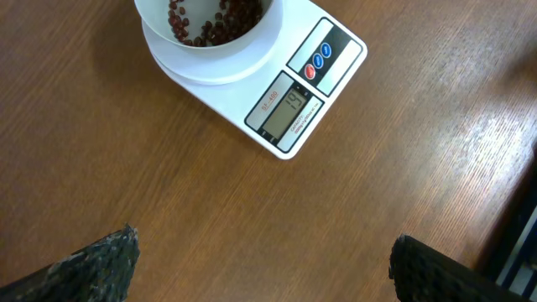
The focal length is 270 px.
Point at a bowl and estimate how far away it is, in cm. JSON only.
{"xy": [202, 13], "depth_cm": 26.4}
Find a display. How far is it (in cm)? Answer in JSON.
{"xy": [294, 101], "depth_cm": 27.9}
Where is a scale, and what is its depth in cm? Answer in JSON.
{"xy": [271, 84], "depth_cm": 27.7}
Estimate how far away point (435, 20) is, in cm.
30.8
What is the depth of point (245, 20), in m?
0.261
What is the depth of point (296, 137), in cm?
27.8
